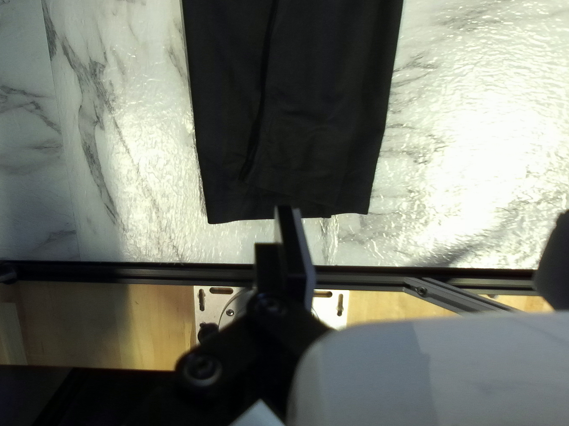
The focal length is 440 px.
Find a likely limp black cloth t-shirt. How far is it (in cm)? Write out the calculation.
Pixel: (291, 57)
Endpoints: (193, 111), (386, 111)
Size in pixels = 386 - 193 = 193 px
Actual size ≈ 19.7 cm
Depth = focal length × actual size / size in pixels = 440 × 19.7 / 193 = 44.9 cm
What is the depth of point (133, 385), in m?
0.91
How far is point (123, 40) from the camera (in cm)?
44.6
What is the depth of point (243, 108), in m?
0.45
